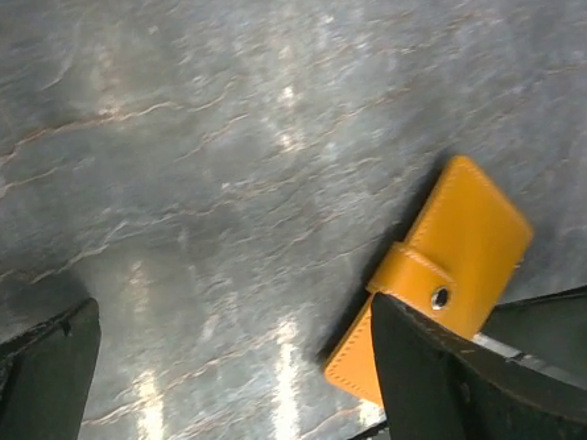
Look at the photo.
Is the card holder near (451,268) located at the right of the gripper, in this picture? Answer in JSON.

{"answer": true}

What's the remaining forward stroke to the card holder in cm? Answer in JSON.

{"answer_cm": 4.8}

